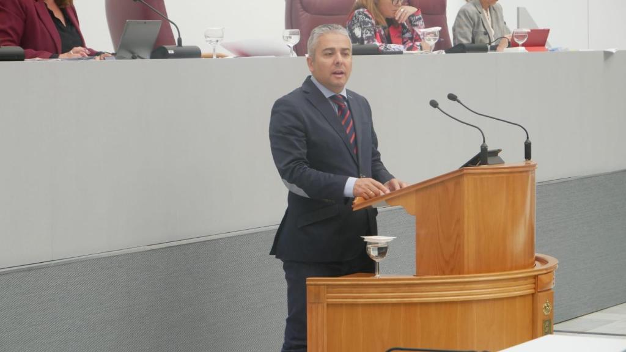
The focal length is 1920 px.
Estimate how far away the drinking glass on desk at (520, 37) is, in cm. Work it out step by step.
Opposite edges: (520, 28), (520, 47)
Actual size across the line of sight ~ 9.5 cm
Size in pixels = 47 - 28 = 19 px
Depth = focal length * actual size / size in pixels = 1920 * 9.5 / 19 = 960.0 cm
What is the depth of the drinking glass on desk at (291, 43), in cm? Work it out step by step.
Opposite edges: (291, 29), (291, 56)
Actual size across the line of sight ~ 11.3 cm
Size in pixels = 56 - 29 = 27 px
Depth = focal length * actual size / size in pixels = 1920 * 11.3 / 27 = 803.6 cm
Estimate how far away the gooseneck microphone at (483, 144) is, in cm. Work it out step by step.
Opposite edges: (431, 99), (487, 164)
Actual size across the line of sight ~ 24.5 cm
Size in pixels = sqrt((487 - 431)**2 + (164 - 99)**2) = 86 px
Depth = focal length * actual size / size in pixels = 1920 * 24.5 / 86 = 547.0 cm
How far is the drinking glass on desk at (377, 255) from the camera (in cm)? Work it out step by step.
Opposite edges: (378, 235), (378, 277)
Actual size across the line of sight ~ 11.9 cm
Size in pixels = 277 - 235 = 42 px
Depth = focal length * actual size / size in pixels = 1920 * 11.9 / 42 = 544.0 cm
